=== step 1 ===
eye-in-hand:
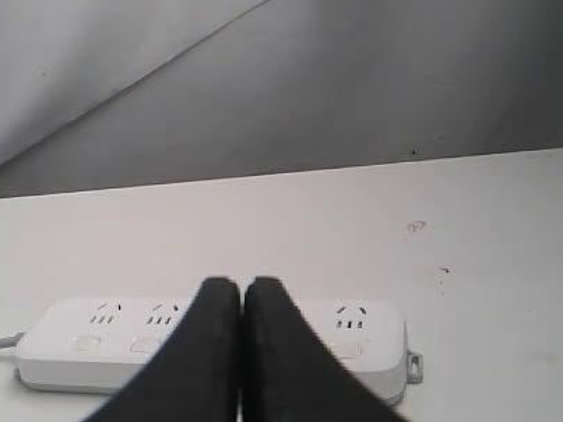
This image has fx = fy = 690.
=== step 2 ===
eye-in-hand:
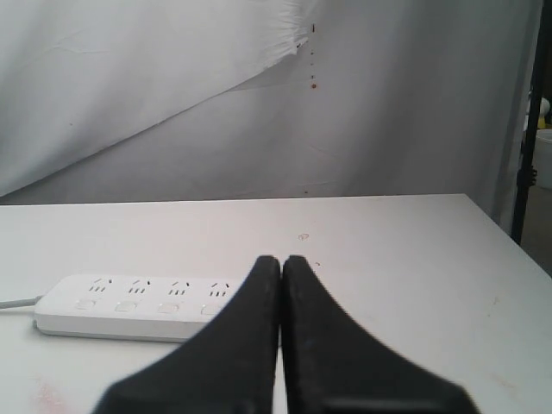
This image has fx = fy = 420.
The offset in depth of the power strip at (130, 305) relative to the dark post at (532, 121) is -0.41 m.
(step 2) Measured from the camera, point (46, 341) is 0.41 m away.
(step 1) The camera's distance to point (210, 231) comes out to 0.61 m.
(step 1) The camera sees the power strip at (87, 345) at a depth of 0.44 m.
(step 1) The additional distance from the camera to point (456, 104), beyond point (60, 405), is 0.49 m.
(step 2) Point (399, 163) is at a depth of 0.94 m.
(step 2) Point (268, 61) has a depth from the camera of 0.84 m.
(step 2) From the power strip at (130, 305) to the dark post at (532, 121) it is 0.79 m.
